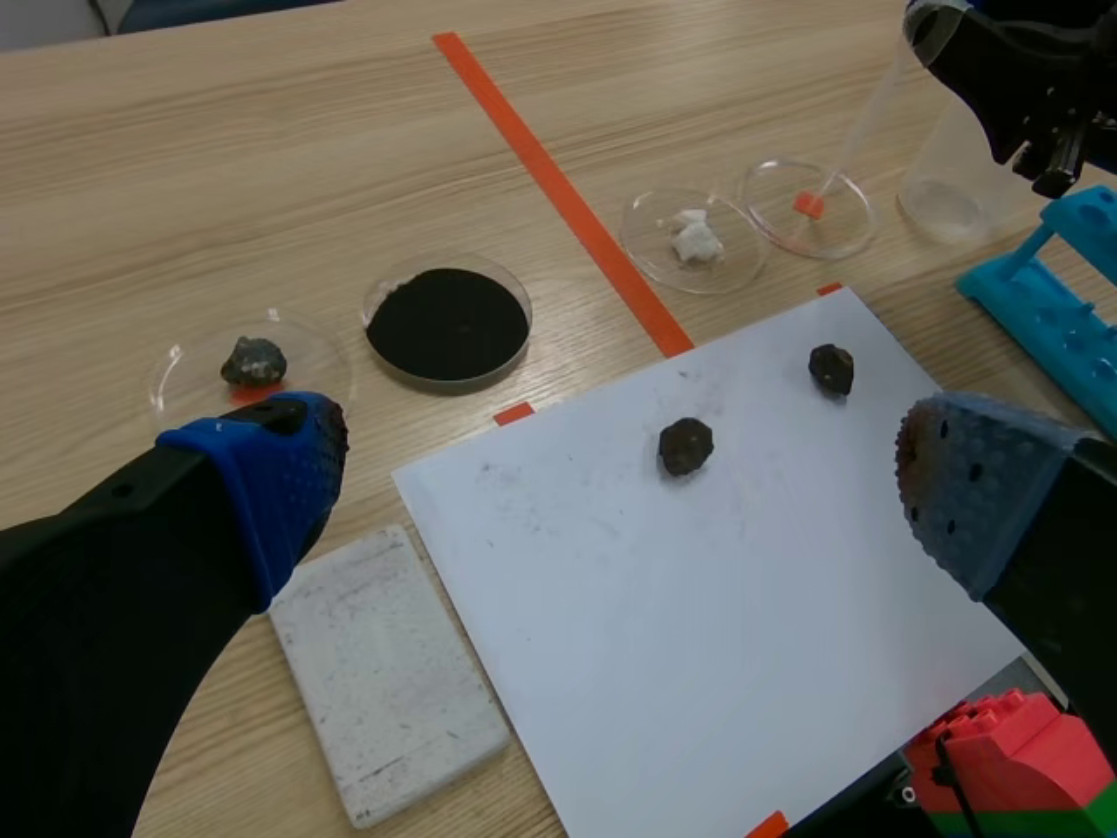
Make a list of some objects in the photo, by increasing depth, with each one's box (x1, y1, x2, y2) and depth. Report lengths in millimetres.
- red toy brick: [906, 690, 1114, 814], 244 mm
- white paper sheet: [394, 290, 1021, 838], 309 mm
- dark brown rock: [220, 337, 288, 388], 321 mm
- small orange block: [229, 382, 286, 407], 331 mm
- petri dish: [148, 307, 354, 429], 332 mm
- dark brown rock: [658, 417, 714, 477], 332 mm
- black powder: [367, 269, 529, 381], 366 mm
- dark brown rock: [808, 344, 853, 396], 371 mm
- orange tape strip: [433, 33, 695, 358], 403 mm
- white chunk: [672, 220, 724, 264], 411 mm
- petri dish: [620, 189, 761, 295], 429 mm
- clear plastic cup: [897, 98, 1030, 241], 438 mm
- small orange block: [794, 192, 824, 220], 456 mm
- petri dish: [738, 159, 876, 260], 463 mm

